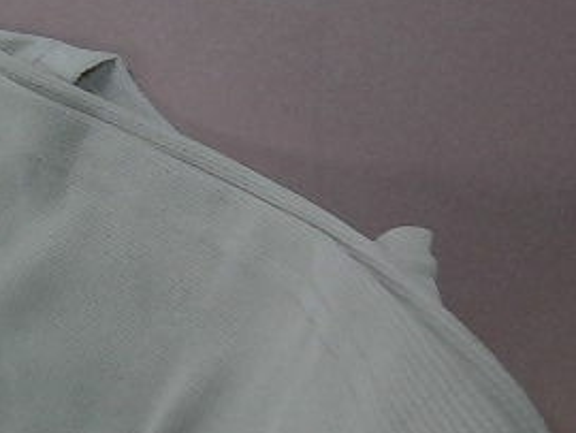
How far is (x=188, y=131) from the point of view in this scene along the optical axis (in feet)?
1.201

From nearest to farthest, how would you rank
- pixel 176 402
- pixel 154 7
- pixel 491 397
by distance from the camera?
pixel 491 397 < pixel 176 402 < pixel 154 7

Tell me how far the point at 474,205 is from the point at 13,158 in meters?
0.172

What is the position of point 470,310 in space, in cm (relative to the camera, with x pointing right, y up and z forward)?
(6.2, -3.2, 33.0)

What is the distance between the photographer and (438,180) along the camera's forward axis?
1.122 feet

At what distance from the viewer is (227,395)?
0.325m

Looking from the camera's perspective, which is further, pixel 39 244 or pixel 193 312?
pixel 39 244

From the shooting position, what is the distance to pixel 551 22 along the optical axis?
34.4cm

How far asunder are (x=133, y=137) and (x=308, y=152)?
0.066 meters

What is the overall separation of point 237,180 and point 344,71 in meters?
0.054

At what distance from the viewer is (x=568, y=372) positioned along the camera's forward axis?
31.9 centimetres

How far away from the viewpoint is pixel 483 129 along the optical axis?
1.121 ft

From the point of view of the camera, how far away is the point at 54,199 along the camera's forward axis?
1.207 feet

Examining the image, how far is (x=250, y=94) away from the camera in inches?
14.37

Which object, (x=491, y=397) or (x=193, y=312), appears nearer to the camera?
(x=491, y=397)

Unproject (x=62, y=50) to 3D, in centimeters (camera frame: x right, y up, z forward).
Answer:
(-8.6, 6.3, 38.5)

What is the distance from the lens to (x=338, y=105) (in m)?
0.356

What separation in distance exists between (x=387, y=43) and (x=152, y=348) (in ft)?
0.446

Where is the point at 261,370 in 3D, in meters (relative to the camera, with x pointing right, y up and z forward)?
(-0.009, -0.050, 0.319)

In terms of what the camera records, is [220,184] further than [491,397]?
Yes

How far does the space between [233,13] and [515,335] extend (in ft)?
0.512

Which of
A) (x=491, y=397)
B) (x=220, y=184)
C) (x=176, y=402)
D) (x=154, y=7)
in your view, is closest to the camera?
(x=491, y=397)

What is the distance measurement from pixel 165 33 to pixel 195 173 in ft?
0.189
